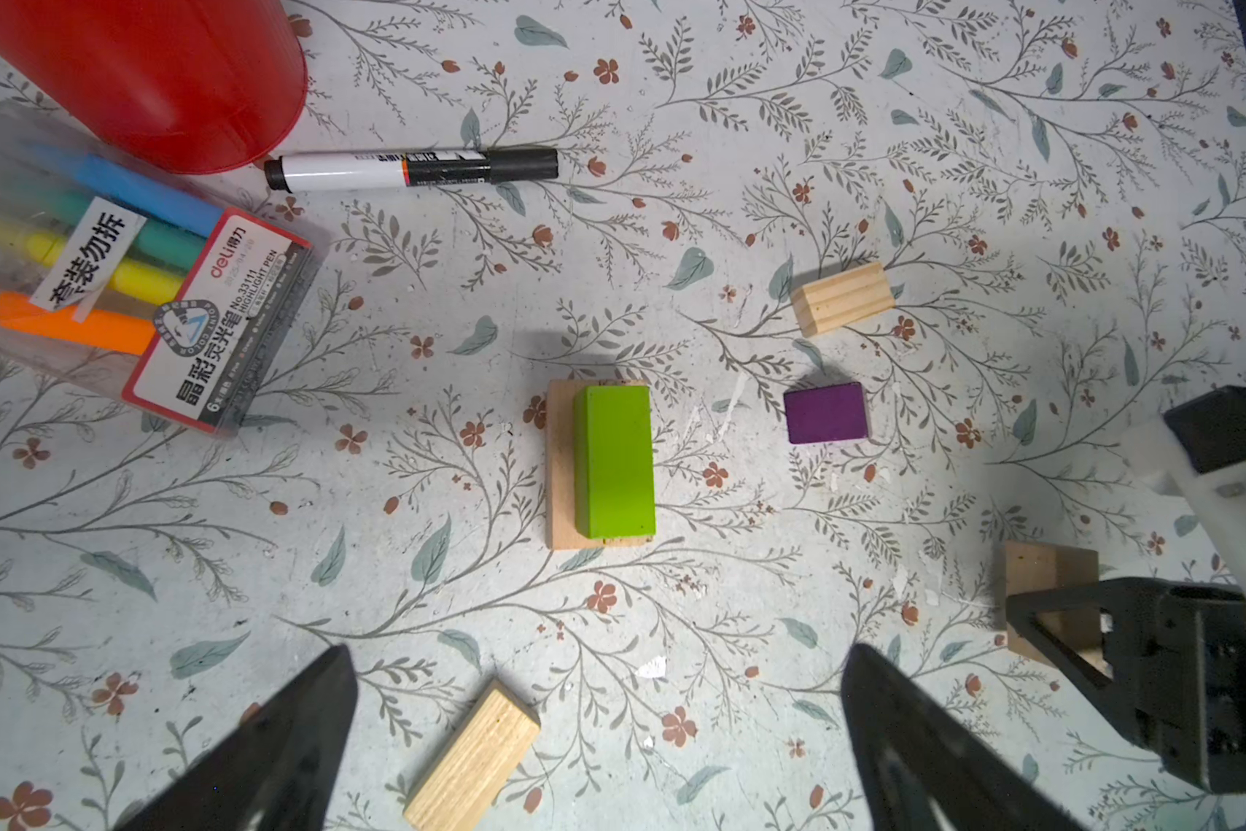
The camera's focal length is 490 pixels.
Operator: To grasp the purple block at pixel column 824, row 413, what opening width is needed? No need to be exact.
Robot: 3 cm
Operator: Any idea how far the tower at pixel column 613, row 460 is from the black marker at pixel column 413, row 168? No need to be exact.
Robot: 17 cm
Operator: Roughly how far is the grooved wood block at pixel column 843, row 300 from the highlighter packet at pixel column 103, row 274 in the actual scene? No need to be exact.
Robot: 37 cm
